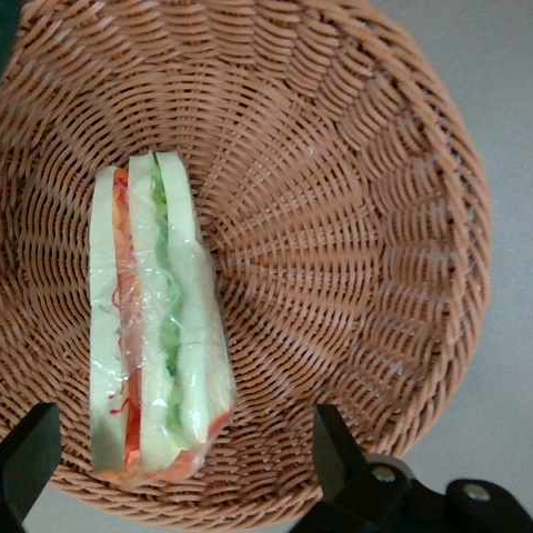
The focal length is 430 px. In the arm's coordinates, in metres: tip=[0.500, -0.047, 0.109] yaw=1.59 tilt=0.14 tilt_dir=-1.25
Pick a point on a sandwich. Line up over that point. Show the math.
Sandwich: pixel (153, 332)
Going straight down, the gripper lands at: (189, 410)
Gap right in the image ≈ -0.015 m
Gap up in the image ≈ 0.026 m
Image right, in the arm's axes = (cos(yaw), sin(yaw)) = (cos(1.59), sin(1.59)) = (-0.019, 1.000)
Image up, in the arm's axes = (-sin(yaw), cos(yaw)) = (-1.000, -0.019)
Move = gap right × image right + gap up × image up = -0.015 × (-0.019, 1.000) + 0.026 × (-1.000, -0.019) = (-0.026, -0.015) m
Target = tip + move = (0.500, -0.047) + (-0.026, -0.015) = (0.474, -0.062) m
Distance to move = √((-0.026)² + (-0.015)²) = 0.030 m
Lined up already (within 0.02 m)? 0.030 ≥ 0.02, so no
